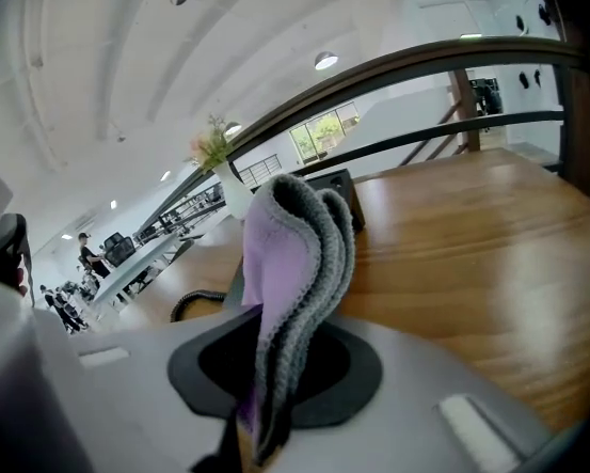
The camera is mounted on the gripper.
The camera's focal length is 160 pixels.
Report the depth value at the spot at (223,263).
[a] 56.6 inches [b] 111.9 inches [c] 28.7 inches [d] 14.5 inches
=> d
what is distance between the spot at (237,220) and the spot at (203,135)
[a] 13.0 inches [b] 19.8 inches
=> a
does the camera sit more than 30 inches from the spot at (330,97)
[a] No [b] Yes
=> a
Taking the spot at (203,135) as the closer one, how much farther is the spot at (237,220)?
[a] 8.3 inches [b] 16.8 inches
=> a
